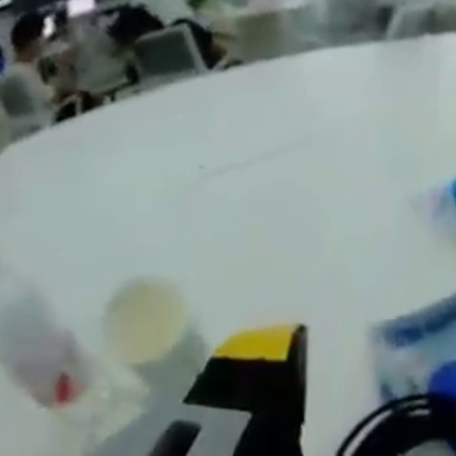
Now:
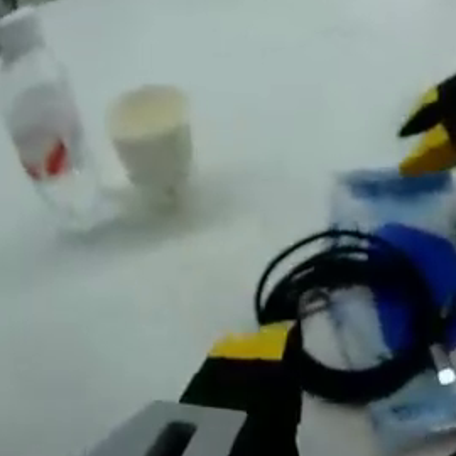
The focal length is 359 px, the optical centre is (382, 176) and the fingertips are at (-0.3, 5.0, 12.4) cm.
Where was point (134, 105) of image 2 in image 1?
[130, 318]
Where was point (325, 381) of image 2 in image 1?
out of view
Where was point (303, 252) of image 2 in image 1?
[367, 428]
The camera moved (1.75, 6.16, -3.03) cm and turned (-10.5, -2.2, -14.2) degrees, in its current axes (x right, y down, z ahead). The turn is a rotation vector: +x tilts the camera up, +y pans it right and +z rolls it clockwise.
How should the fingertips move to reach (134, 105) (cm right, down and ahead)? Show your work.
Match in image 1: (130, 318)
Lens distortion: too large to triangulate
Estimated depth ≈ 21.8 cm
Right of the camera ≈ -18.6 cm
Down from the camera ≈ -5.3 cm
From the fingertips = (right, down, depth) − fingertips = (-18.6, -5.3, 21.8) − (-0.3, 5.0, 12.4) = (-18.3, -10.3, 9.4) cm
Would closing now pinch that exact spot? no
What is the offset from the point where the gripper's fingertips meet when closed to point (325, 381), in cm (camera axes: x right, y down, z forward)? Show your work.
Match in image 1: out of view, so can't triangulate
Estimated depth ≈ 17.6 cm
Right of the camera ≈ -3.2 cm
Down from the camera ≈ 11.5 cm
From the fingertips = (right, down, depth) − fingertips = (-3.2, 11.5, 17.6) − (-0.3, 5.0, 12.4) = (-2.9, 6.5, 5.2) cm
Would closing now pinch that exact spot? no
